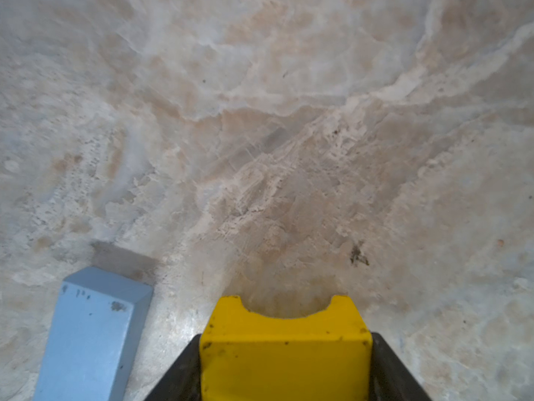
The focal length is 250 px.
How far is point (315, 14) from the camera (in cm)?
10.0
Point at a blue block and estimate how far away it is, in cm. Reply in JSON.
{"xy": [102, 305], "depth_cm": 9.5}
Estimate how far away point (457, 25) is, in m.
0.102
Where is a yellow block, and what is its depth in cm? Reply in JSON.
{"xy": [275, 363], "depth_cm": 8.1}
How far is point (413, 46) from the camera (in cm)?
10.2
